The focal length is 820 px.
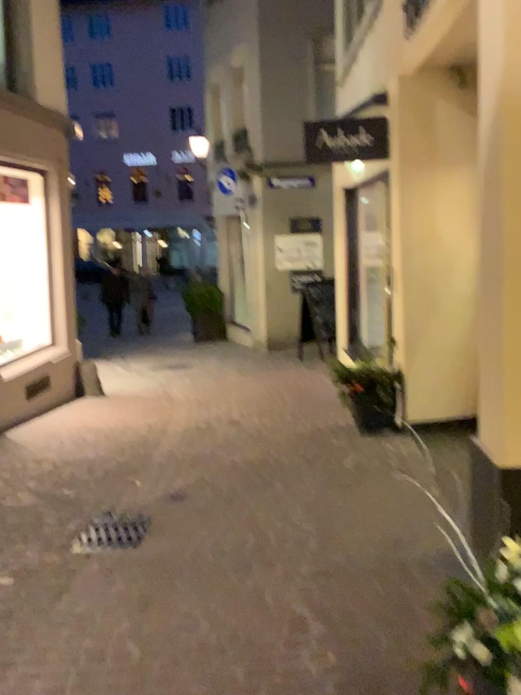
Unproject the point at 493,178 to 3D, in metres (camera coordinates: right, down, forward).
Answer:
(0.98, -0.72, 3.44)

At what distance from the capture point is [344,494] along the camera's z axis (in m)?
4.68

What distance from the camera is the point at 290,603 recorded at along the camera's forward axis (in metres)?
3.45

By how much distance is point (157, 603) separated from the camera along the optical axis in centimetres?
351

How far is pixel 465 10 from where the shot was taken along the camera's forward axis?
358cm

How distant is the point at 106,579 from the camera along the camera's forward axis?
12.4 ft

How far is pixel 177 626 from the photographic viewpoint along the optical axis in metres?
3.27

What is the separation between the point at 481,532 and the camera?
3.52 metres

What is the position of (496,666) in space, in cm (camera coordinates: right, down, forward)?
(55, 74, 193)

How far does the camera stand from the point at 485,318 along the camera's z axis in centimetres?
365

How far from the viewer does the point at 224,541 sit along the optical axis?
416 centimetres

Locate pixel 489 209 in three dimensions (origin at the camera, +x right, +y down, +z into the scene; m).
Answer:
(0.98, -0.59, 3.49)
